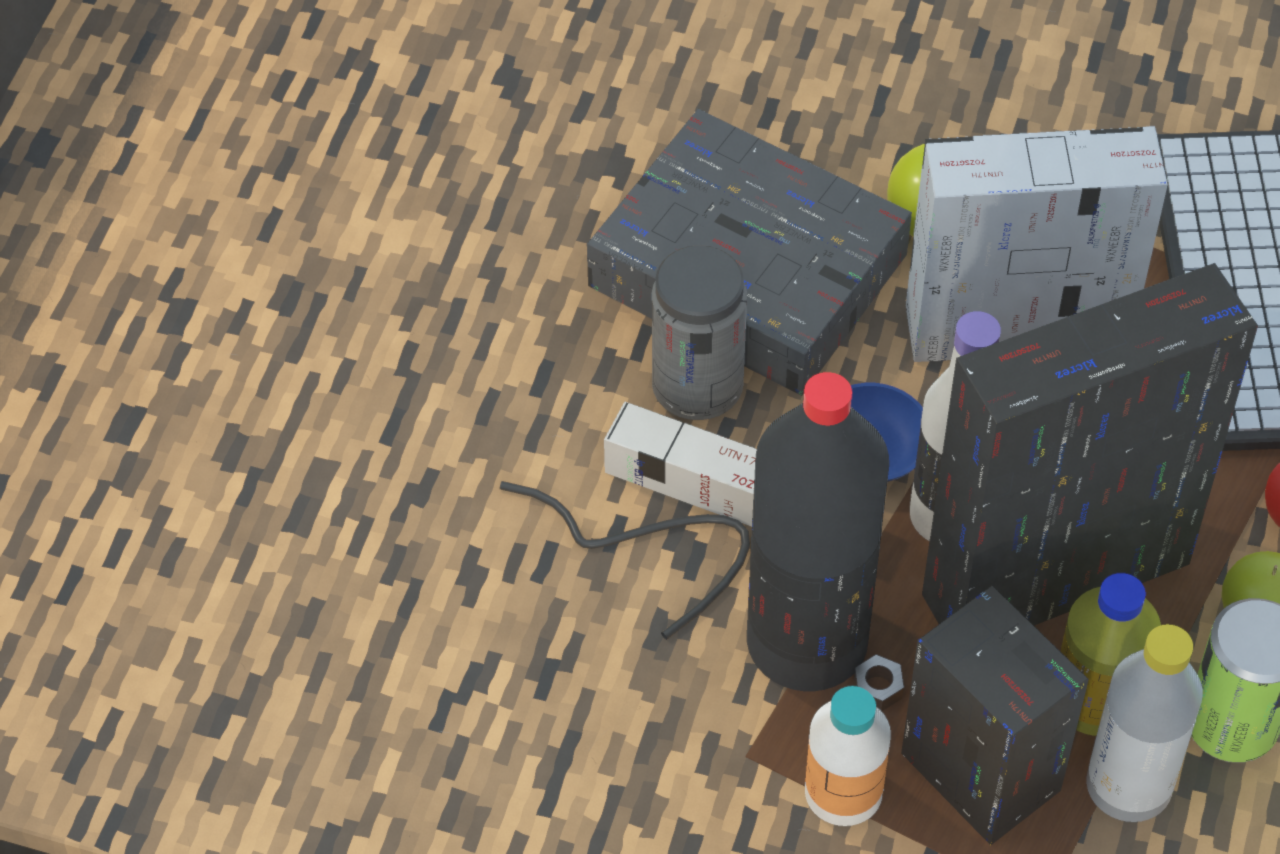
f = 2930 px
Measured from the camera, the spot at (1218, 177) sits behind the spot at (1170, 749) by 0.38 m.
Measured from the camera, the spot at (807, 206) sits behind the bottle at pixel (815, 539) by 0.35 m.
Measured from the camera, the spot at (255, 279) sits behind the box at pixel (992, 714) by 0.40 m.
The depth at the spot at (739, 347) is 2.17 m.
Relative to the camera, the spot at (893, 434) sits at a depth of 2.21 m.
The 3D distance between the box at pixel (992, 714) and the bottle at pixel (815, 539) comes to 0.16 m.
